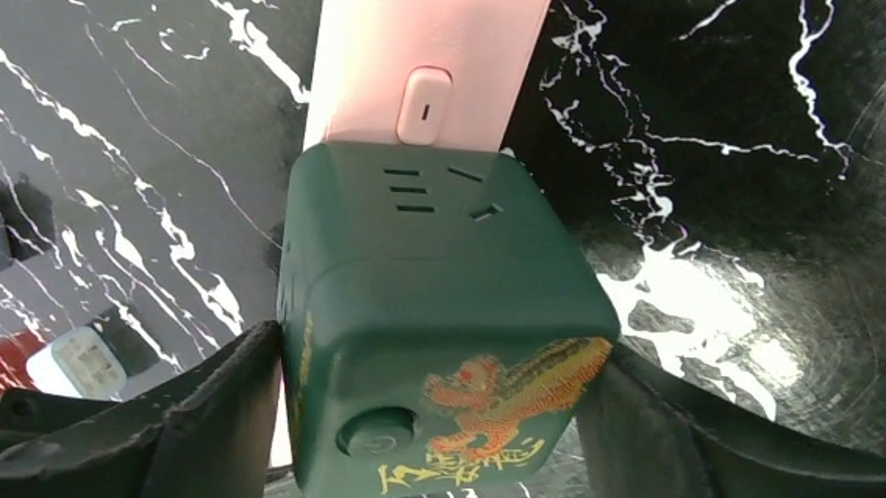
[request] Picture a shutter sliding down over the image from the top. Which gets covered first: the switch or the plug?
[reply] The switch
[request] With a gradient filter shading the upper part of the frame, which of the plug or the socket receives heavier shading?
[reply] The socket
